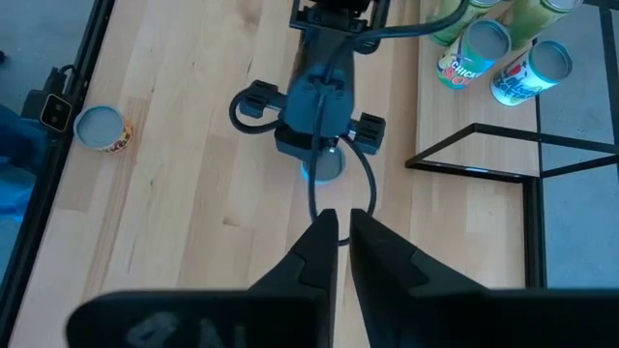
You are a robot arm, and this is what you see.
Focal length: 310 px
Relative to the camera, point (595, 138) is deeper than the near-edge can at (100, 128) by 42.9 inches.
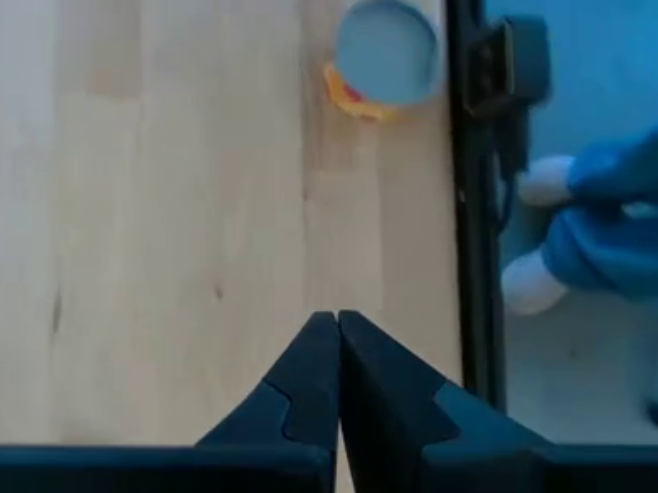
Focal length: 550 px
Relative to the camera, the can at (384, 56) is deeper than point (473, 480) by 10.5 inches.
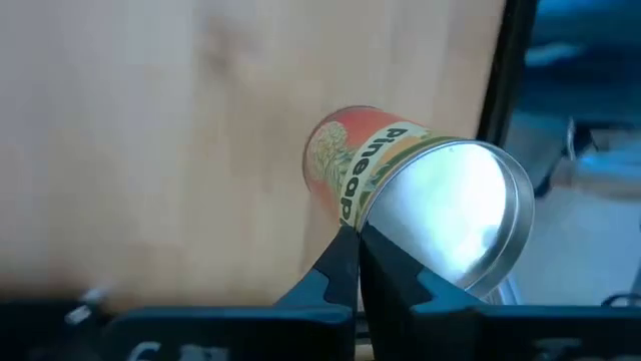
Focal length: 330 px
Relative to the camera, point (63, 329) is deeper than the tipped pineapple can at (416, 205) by 4.1 inches.
